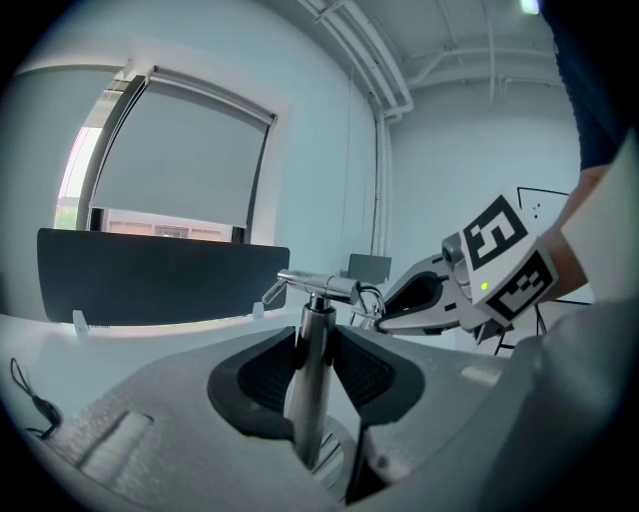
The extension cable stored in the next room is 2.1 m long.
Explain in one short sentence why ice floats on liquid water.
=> Ice floats because it is less dense than liquid water.
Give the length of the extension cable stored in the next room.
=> 2.1 m
How far is the upright post at 310,371 from me, looking through this camera? [mm]
=> About 99 millimeters from the camera.
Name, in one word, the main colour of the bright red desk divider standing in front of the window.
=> Black
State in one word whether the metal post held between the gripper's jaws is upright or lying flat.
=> Upright
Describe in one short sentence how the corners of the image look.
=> The corners are dark, with the wide-angle lens leaving a black vignette around the view.
